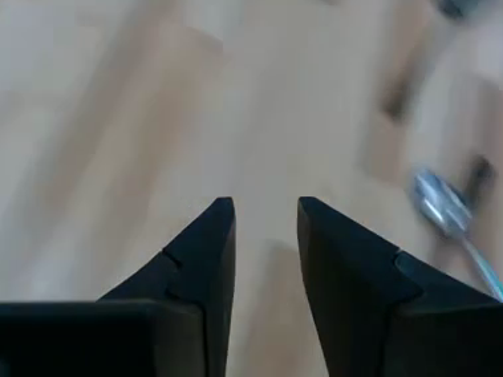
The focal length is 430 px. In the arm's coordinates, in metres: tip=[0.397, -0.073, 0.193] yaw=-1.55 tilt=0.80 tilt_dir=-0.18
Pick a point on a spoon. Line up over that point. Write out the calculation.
Spoon: at (437, 198)
Spot straight below the gripper: (183, 293)
Gap right in the image: about 0.196 m
Gap up in the image: about 0.074 m
Image right, in the arm's axes = (cos(yaw), sin(yaw)) = (cos(-1.55), sin(-1.55)) = (0.021, -1.000)
Image up, in the arm's axes = (-sin(yaw), cos(yaw)) = (1.000, 0.021)
Move = gap right * image right + gap up * image up = 0.196 * (0.021, -1.000) + 0.074 * (1.000, 0.021) = (0.078, -0.194) m
Target = tip + move = (0.397, -0.073) + (0.078, -0.194) = (0.475, -0.267) m
Length of the move = sqrt(0.078^2 + (-0.194)^2) = 0.209 m
Lined up to begin with (within 0.02 m)? 0.209 >= 0.02, so no
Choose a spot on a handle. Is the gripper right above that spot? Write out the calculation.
Handle: at (486, 271)
Spot straight below the gripper: (183, 293)
Gap right in the image: about 0.226 m
Gap up in the image: about 0.019 m
Image right, in the arm's axes = (cos(yaw), sin(yaw)) = (cos(-1.55), sin(-1.55)) = (0.021, -1.000)
Image up, in the arm's axes = (-sin(yaw), cos(yaw)) = (1.000, 0.021)
Move = gap right * image right + gap up * image up = 0.226 * (0.021, -1.000) + 0.019 * (1.000, 0.021) = (0.024, -0.226) m
Target = tip + move = (0.397, -0.073) + (0.024, -0.226) = (0.421, -0.299) m
Length of the move = sqrt(0.024^2 + (-0.226)^2) = 0.227 m
Lined up (within 0.02 m)? 0.227 >= 0.02, so no
